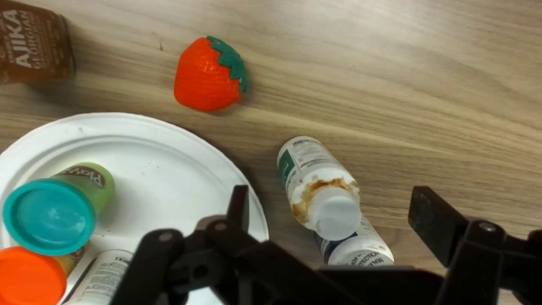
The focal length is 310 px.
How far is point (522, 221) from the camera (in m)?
0.293
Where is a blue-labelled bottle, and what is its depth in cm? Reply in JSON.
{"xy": [360, 245], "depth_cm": 20.7}
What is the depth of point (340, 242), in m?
0.216
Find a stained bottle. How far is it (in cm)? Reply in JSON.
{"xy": [319, 184], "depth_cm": 17.6}
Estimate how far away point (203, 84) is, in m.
0.190
